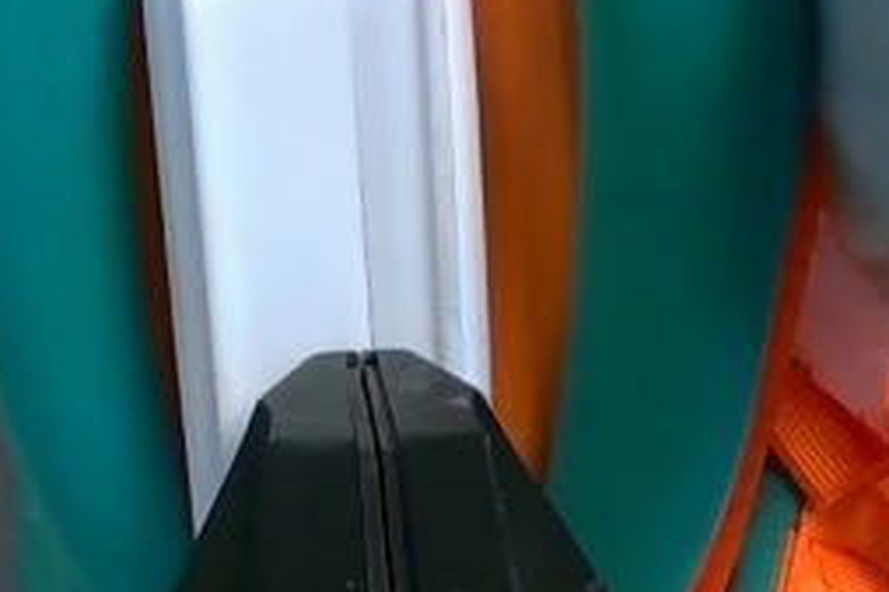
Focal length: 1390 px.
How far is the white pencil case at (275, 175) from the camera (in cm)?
11.5
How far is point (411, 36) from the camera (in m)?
0.114
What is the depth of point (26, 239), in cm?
13.0
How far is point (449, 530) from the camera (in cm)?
9.2
